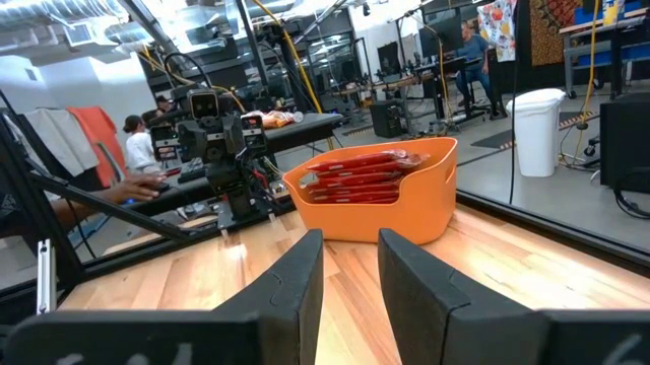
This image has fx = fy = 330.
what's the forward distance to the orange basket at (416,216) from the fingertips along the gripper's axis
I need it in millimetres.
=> 316 millimetres
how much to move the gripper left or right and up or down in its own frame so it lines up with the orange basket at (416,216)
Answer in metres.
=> 0.119 metres right, 0.146 metres down
